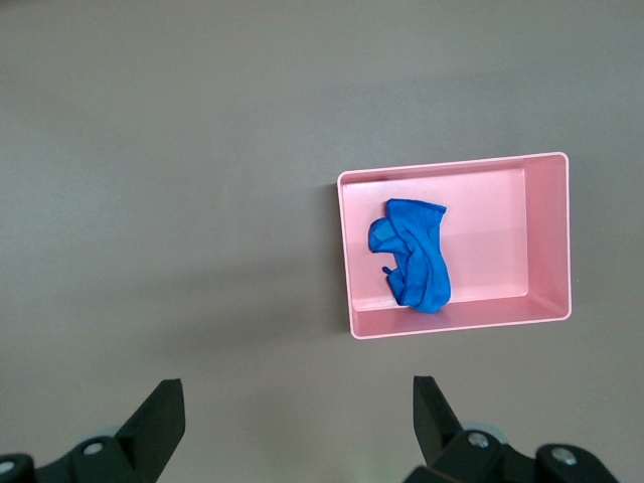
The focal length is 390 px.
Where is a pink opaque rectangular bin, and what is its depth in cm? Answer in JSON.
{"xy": [506, 220], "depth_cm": 63.3}
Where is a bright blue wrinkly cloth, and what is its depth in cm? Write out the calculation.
Location: (408, 233)
Opposite edges: (406, 199), (411, 307)
Apparent span = √((411 - 406)² + (307 - 199)²) = 108 px
True span ≈ 17.1 cm
Depth = focal length × true span / apparent span = 390 × 17.1 / 108 = 61.8 cm
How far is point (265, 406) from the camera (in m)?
0.678
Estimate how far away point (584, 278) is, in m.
0.647
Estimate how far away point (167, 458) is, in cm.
13.5
